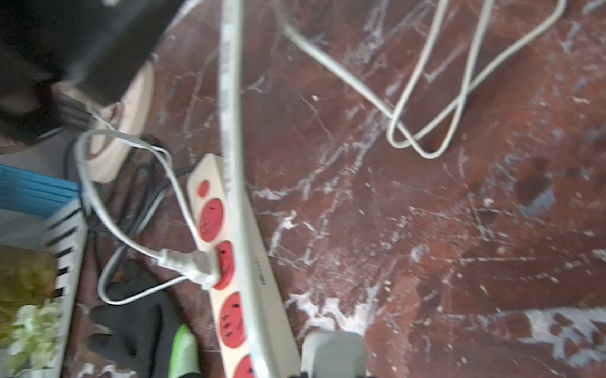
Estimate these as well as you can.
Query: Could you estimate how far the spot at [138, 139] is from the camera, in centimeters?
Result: It's 55.0 centimeters away.
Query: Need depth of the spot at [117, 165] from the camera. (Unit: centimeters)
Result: Depth: 58.0 centimeters.
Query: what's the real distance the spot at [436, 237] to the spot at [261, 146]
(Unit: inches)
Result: Estimated: 7.7 inches.
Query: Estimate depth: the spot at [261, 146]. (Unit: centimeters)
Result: Its depth is about 34.9 centimeters.
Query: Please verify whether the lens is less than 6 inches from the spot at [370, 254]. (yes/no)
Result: no
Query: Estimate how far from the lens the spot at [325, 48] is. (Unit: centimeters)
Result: Roughly 31.8 centimeters.
